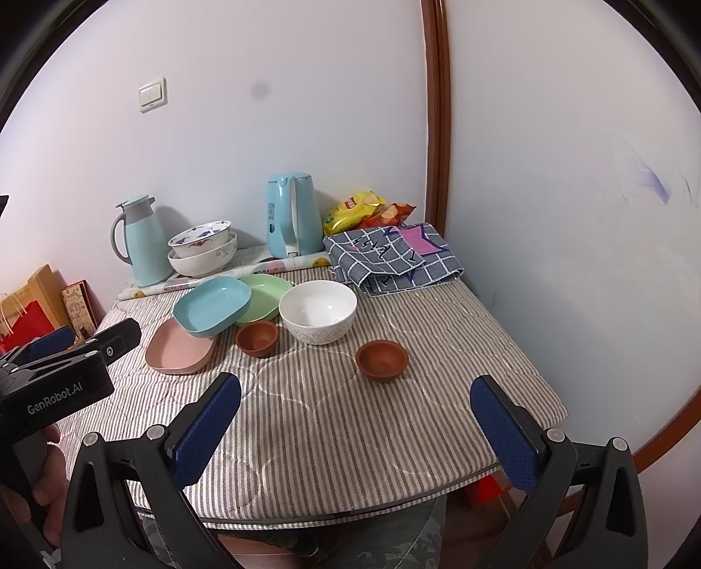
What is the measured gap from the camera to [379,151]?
69.3cm

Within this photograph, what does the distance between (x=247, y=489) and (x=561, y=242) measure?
0.611 metres

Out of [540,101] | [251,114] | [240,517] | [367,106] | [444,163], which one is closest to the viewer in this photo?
[240,517]

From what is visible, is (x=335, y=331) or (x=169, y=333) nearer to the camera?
(x=335, y=331)

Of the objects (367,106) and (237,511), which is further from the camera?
(367,106)

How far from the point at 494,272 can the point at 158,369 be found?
0.739 metres

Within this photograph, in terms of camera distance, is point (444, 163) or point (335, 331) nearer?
point (335, 331)

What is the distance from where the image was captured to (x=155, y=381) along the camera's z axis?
34.3cm

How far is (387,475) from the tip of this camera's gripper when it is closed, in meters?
0.207

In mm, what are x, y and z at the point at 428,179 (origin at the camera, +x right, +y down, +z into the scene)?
(223, -370, 761)

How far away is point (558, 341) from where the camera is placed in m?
0.419

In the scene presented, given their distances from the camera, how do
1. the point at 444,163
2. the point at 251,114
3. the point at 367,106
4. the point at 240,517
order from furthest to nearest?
1. the point at 444,163
2. the point at 367,106
3. the point at 251,114
4. the point at 240,517

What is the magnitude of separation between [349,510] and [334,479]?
4.1 centimetres

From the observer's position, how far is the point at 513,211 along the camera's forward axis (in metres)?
0.496

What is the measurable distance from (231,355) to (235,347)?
1.8 centimetres

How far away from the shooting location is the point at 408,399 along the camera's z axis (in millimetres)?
337

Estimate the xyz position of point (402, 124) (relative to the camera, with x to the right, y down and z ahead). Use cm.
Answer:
(13.4, -50.8, 65.9)

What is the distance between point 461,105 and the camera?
0.549 m

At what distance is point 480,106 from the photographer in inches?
18.80

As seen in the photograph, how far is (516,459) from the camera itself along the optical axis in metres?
0.064

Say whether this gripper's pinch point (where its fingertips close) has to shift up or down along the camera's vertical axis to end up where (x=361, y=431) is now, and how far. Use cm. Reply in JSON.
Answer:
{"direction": "down", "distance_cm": 12.6}

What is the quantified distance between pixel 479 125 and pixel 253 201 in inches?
24.96

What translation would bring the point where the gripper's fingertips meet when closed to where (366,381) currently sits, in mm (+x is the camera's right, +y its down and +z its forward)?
(13, 79, 234)

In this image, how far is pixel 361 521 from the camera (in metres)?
0.281

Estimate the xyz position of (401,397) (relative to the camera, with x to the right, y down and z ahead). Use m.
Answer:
(0.061, 0.132, 0.339)

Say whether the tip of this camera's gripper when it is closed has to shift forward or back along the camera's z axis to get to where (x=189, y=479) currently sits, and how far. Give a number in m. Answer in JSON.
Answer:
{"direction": "back", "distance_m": 0.070}

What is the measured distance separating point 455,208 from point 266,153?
0.559m
